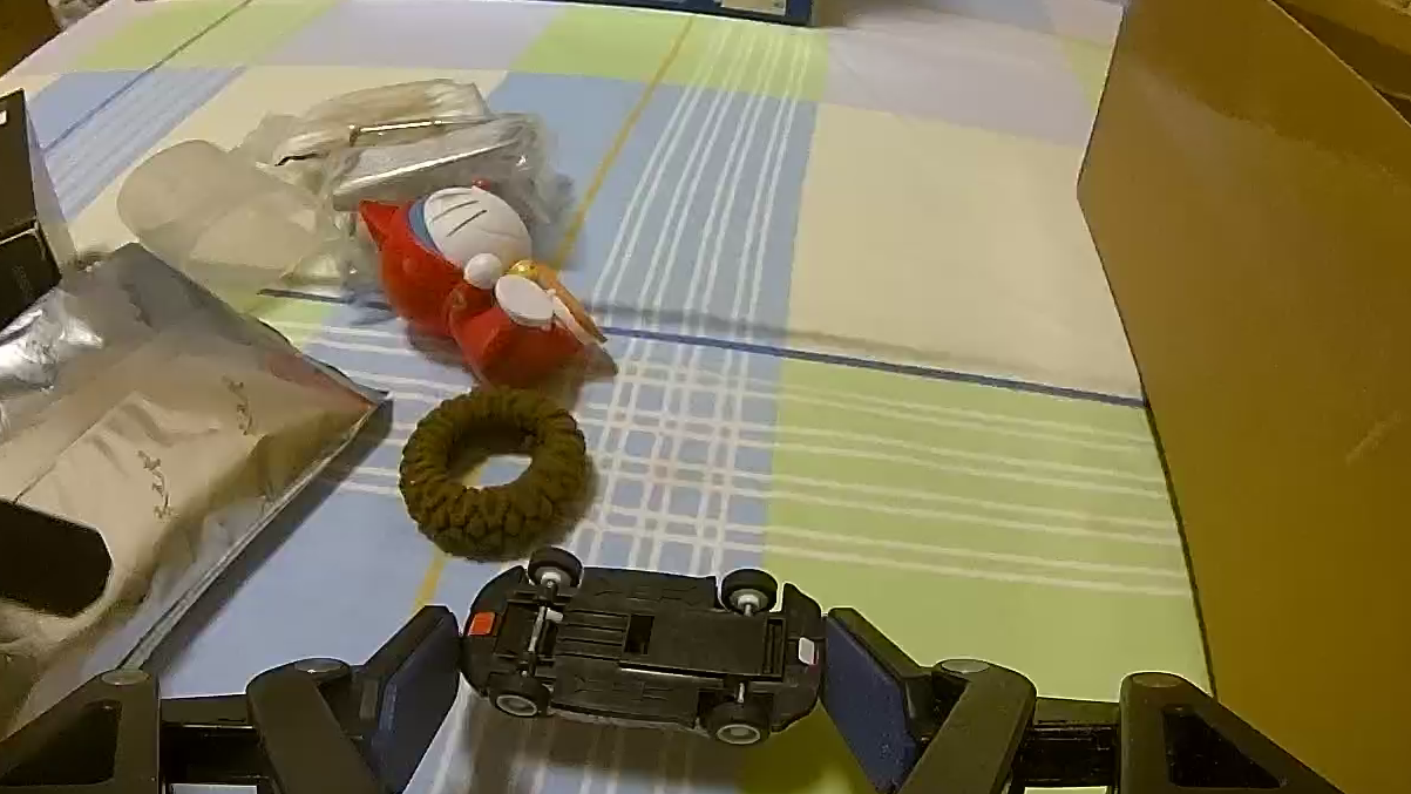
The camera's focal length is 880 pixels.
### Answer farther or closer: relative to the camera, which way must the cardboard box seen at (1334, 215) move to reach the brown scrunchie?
farther

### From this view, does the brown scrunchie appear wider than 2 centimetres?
yes

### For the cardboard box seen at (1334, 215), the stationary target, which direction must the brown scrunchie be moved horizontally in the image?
right

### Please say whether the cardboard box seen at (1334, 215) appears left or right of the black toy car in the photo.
right

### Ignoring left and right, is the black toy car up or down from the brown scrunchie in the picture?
down

